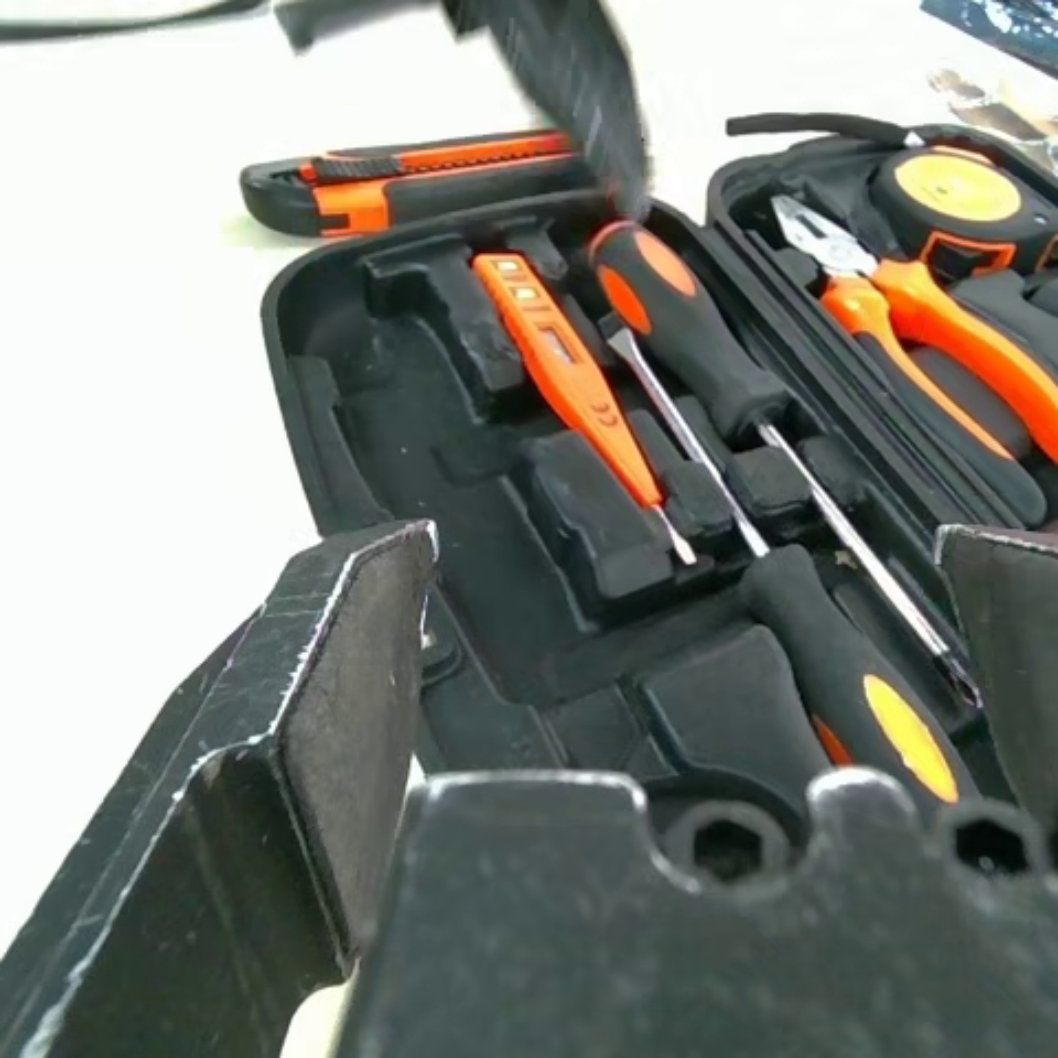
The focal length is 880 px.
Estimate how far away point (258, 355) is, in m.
0.270
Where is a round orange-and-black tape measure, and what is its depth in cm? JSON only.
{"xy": [957, 195], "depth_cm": 31.4}
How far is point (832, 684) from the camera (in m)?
0.198
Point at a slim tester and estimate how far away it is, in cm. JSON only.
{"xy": [578, 375], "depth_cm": 24.5}
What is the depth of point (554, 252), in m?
0.278
